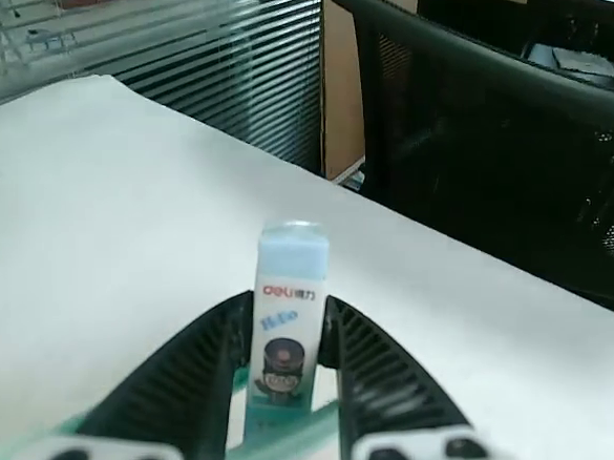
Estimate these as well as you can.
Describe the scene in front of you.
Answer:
A small block in a printed deli sleeve is between the two dark fingers of my gripper, above a white tabletop. Behind the table are window blinds on the left and a black chair on the right.
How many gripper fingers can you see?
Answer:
I can see two gripper fingers.
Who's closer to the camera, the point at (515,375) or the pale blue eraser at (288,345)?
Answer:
It looks like the pale blue eraser at (288,345) is nearer.
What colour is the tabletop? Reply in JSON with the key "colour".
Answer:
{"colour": "white"}
